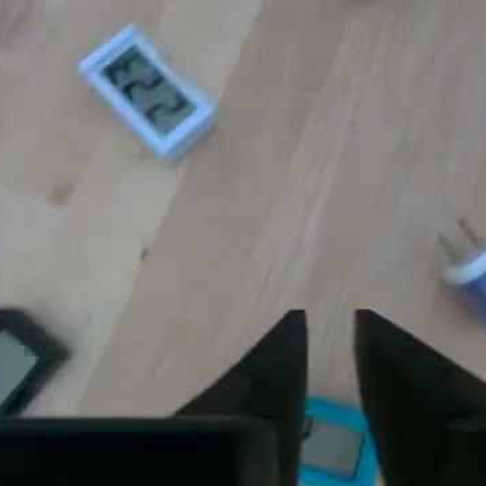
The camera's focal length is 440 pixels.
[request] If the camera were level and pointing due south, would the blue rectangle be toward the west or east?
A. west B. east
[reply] A
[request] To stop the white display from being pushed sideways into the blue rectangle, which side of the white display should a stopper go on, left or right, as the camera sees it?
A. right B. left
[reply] A
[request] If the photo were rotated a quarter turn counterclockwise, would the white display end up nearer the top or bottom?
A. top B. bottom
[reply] B
